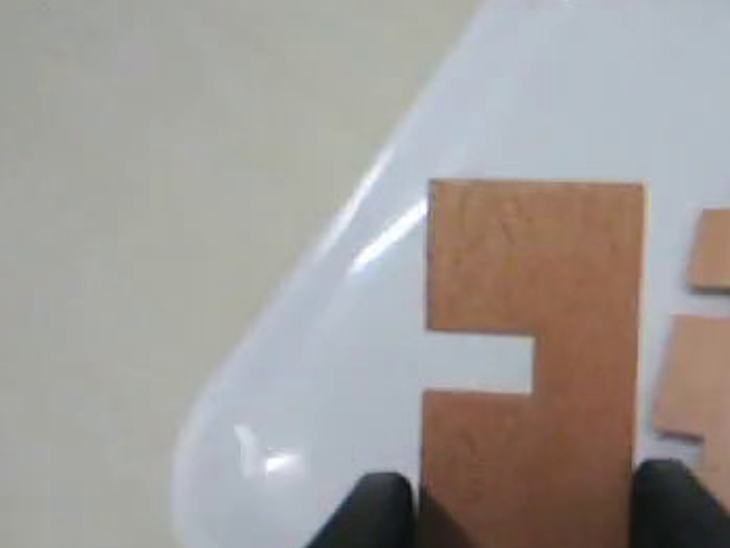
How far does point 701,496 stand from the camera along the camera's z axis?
10.3 centimetres

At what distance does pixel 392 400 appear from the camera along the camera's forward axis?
0.255m

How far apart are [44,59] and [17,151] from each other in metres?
0.041

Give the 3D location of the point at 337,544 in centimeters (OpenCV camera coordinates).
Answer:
(-0.2, 2.5, 9.6)

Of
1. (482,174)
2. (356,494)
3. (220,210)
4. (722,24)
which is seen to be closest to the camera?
(356,494)

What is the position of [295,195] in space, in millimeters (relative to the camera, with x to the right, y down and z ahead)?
(-20, -23, 308)

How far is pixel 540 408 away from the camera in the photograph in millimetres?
113

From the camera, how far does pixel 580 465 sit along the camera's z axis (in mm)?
112

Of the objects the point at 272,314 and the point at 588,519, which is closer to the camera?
the point at 588,519

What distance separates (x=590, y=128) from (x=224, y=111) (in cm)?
13.5

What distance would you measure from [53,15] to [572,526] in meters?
0.369

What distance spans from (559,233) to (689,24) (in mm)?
161

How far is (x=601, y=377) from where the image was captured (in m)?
0.112

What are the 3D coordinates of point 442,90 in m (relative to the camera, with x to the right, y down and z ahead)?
(0.021, -0.050, 0.284)

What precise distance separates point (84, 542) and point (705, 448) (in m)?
0.177

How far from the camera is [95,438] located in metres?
0.311

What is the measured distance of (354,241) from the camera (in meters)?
0.281

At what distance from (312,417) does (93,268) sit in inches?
4.50

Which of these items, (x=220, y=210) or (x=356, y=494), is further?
(x=220, y=210)

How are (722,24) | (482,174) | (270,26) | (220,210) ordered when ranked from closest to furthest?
(722,24) → (482,174) → (220,210) → (270,26)

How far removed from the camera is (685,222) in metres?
0.230

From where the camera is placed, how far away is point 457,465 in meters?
0.115

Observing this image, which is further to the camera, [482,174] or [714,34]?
[482,174]
